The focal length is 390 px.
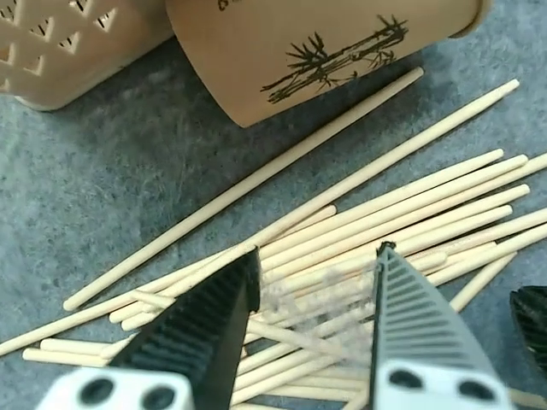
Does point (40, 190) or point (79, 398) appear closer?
point (79, 398)

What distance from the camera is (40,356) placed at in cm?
18.4

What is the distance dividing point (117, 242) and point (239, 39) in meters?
0.112

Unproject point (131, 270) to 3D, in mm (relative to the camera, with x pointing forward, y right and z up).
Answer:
(181, -66, -31)

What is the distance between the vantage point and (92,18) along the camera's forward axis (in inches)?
5.28

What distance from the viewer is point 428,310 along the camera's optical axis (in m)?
0.096

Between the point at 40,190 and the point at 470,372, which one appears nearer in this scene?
the point at 470,372

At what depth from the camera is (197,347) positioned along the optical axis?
0.090 m

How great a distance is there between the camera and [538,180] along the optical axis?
17.1cm

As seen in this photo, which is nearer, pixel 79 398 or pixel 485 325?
pixel 79 398

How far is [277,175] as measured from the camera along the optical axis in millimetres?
176

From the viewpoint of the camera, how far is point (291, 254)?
0.565 feet

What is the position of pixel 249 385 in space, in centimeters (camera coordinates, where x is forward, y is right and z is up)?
(17.6, -1.0, -8.3)

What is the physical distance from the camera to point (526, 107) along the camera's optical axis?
6.64 inches

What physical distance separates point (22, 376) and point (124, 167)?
11.6 cm

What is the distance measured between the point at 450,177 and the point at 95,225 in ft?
0.530

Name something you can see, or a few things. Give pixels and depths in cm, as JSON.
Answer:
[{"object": "chopsticks", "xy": [385, 214], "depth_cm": 16.8}]

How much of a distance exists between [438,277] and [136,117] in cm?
15.2
